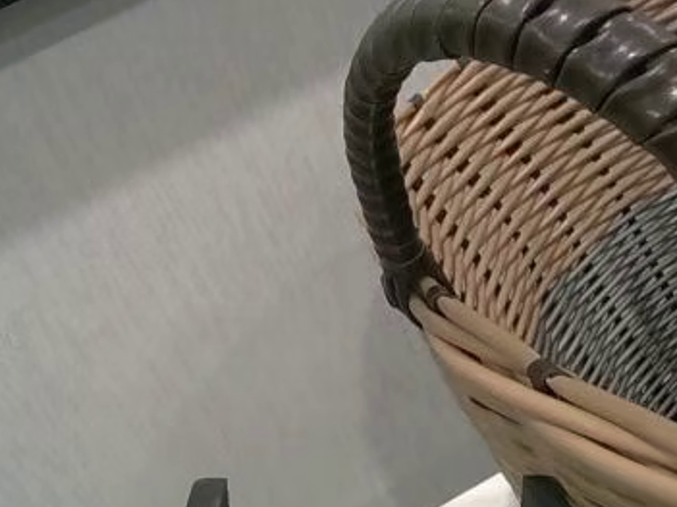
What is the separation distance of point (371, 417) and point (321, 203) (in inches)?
7.11

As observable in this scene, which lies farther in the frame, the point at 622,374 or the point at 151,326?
the point at 151,326

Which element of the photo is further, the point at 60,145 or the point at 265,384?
the point at 265,384

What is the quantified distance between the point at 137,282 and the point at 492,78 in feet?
0.853

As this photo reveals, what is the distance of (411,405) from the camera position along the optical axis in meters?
0.600

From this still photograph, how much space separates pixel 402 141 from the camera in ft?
1.039

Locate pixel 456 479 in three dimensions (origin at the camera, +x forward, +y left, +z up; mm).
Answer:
(643, -101, -194)

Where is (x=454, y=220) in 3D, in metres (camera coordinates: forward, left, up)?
(0.331, -0.050, 0.014)

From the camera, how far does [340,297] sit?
0.547 metres

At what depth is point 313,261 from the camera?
530mm

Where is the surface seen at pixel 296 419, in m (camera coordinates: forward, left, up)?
(0.564, 0.032, -0.124)

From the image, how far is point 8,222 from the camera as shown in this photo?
0.448 m

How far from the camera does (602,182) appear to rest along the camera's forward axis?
0.389 metres

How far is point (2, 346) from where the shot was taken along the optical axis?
18.47 inches

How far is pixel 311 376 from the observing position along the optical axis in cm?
55.8

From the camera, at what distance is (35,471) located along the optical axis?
50.2 centimetres

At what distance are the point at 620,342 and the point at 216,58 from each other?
285 mm

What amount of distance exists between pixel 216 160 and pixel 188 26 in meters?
0.083

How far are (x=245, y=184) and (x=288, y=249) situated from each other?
0.056 meters

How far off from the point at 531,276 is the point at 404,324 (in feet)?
0.704

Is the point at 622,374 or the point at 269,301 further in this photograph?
the point at 269,301
